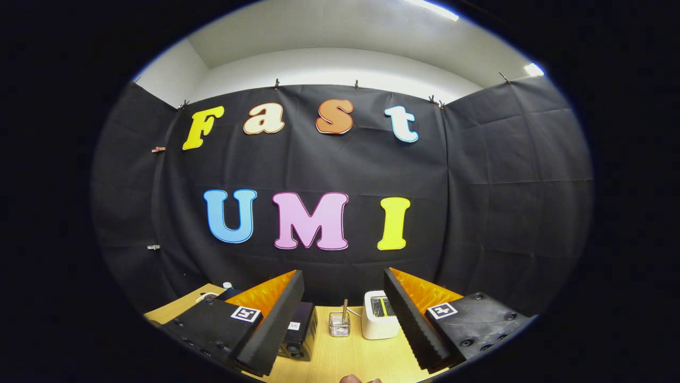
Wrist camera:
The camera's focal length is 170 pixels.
How far is point (233, 124) from me, looking through this camera (centimetres)? Tell me briefly. Answer: The camera is 80.3 cm from point (233, 124).
Roughly how far is point (214, 243) from point (333, 149) in the actual scene (centimetres)? Tell me briefly. Answer: Approximately 91.4 cm.
Find the real distance, not the image one, between point (233, 124) and point (315, 264). Answer in centimetres. Tell me briefly. Answer: approx 104.4 cm
From this vantage point, how far off is point (234, 132) (centimetres)? Tell me briefly. Answer: Somewhere near 80.4 cm.
What is the depth value of point (229, 195) (centimetres)? Tell me briefly. Answer: 79.4 cm from the camera.
Distance, point (229, 195) to point (234, 132) (centimetres)? Tell me briefly. Answer: About 42.8 cm.
Estimate how far from the lens point (315, 264) is. Answer in centimetres. Tell me briefly. Answer: It's roughly 83.8 cm from the lens.
Could you estimate how far point (333, 149) is from the camera (centimetres)? Tell me briefly. Answer: Close to 88.3 cm.
